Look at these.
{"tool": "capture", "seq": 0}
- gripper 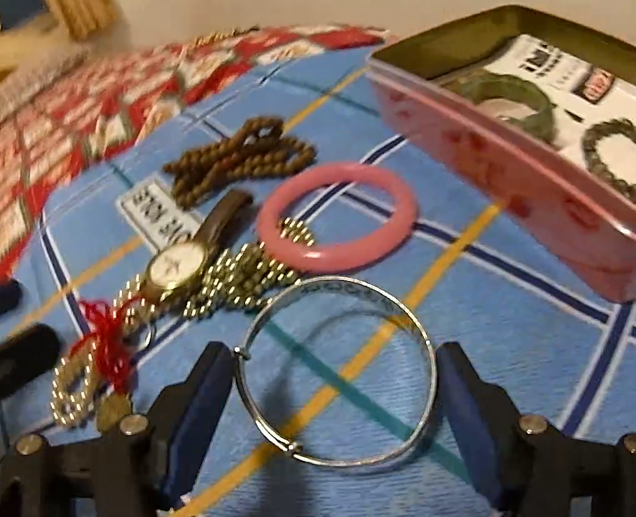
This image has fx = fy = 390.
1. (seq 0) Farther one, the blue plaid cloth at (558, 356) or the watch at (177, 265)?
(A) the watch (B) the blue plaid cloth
(A)
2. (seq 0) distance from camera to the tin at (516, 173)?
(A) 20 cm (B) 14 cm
(B)
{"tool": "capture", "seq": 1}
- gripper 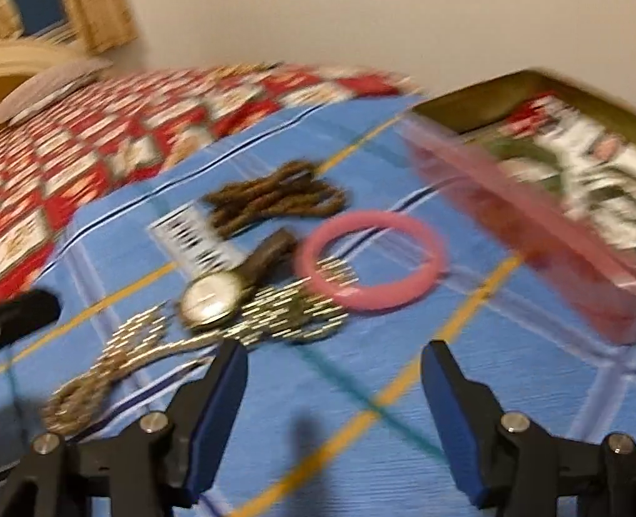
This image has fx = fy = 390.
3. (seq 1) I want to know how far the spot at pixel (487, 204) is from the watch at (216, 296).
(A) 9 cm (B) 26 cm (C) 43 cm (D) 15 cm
(D)
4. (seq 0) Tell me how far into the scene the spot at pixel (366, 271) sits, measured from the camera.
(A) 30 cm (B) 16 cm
(B)
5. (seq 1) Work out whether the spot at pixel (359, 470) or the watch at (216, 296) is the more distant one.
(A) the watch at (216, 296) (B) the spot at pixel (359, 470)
(A)
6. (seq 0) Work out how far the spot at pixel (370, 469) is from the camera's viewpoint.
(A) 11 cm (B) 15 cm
(A)
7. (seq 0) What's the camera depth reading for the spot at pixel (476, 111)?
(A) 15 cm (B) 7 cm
(A)
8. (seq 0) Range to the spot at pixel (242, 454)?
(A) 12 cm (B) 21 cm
(A)
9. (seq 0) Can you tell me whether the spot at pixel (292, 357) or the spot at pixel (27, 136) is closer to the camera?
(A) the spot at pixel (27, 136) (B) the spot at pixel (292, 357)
(B)
